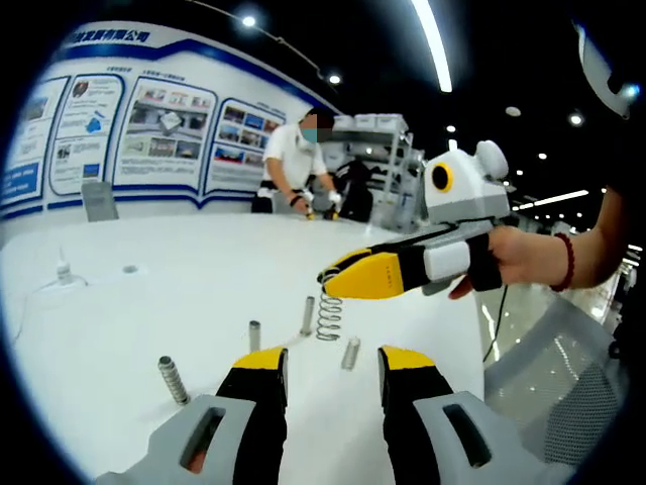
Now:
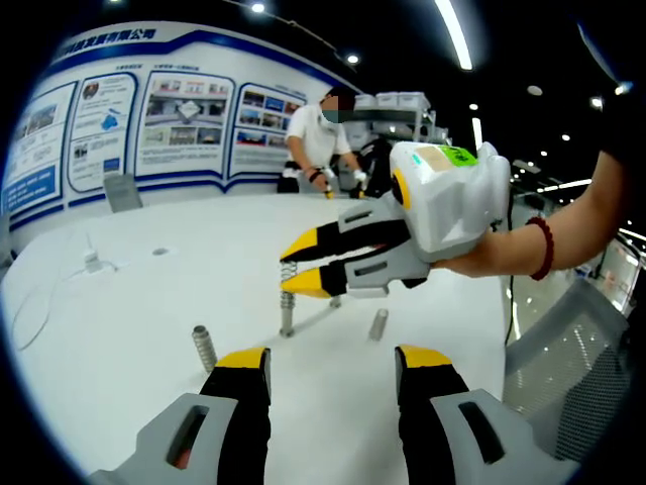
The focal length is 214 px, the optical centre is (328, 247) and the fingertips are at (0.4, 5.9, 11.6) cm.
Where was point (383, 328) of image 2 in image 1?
[355, 358]
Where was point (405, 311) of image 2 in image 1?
[378, 338]
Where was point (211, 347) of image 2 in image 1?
[178, 377]
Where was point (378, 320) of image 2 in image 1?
[350, 350]
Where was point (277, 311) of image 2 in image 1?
[244, 340]
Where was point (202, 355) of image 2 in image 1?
[170, 385]
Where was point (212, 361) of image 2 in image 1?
[179, 391]
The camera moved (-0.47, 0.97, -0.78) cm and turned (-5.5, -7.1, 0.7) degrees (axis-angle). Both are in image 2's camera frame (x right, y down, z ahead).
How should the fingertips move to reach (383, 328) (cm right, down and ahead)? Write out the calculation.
In image 1: (355, 358)
Lens distortion: small
Corrected for the turn = (355, 358) rotated by (5.5, 7.1, -0.7) degrees = (382, 335)
Disparity in y = 335 - 328 = 7 px, too small to triangulate
Depth by eye: about 25.3 cm
Right of the camera: about 6.9 cm
Down from the camera: about 10.4 cm
From the fingertips = (right, down, depth) - fingertips = (6.9, 10.4, 25.3) - (0.4, 5.9, 11.6) = (6.5, 4.5, 13.7) cm
Would the fingertips close on that exact spot? no
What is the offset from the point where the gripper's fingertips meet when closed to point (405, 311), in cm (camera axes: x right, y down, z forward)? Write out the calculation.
In image 1: (378, 338)
Lens distortion: small
Corrected for the turn = (378, 338) rotated by (5.5, 7.1, -0.7) degrees = (406, 317)
Disparity in y = 317 - 311 = 6 px, too small to triangulate
Depth by eye: about 30.3 cm
Right of the camera: about 11.7 cm
Down from the camera: about 9.8 cm
From the fingertips = (right, down, depth) - fingertips = (11.7, 9.8, 30.3) - (0.4, 5.9, 11.6) = (11.3, 3.9, 18.7) cm
Would the fingertips close on that exact spot? no
